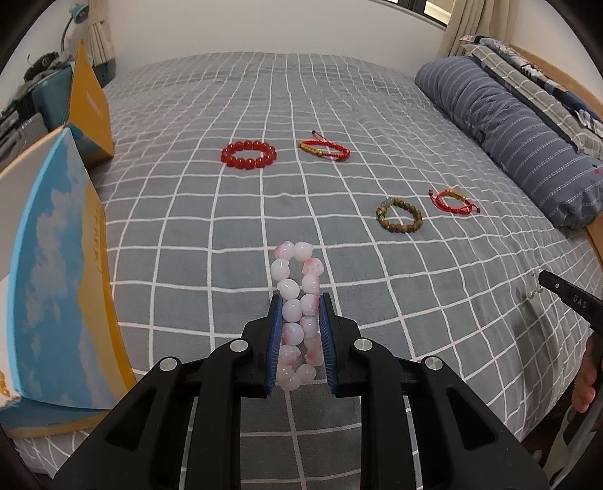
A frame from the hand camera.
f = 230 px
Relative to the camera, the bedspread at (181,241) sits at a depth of 19 cm.
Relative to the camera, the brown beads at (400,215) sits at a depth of 25 cm.
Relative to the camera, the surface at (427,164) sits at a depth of 35 cm.
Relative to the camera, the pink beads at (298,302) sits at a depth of 12 cm.
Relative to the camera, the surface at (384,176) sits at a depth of 30 cm.
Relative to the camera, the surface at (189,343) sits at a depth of 14 cm.
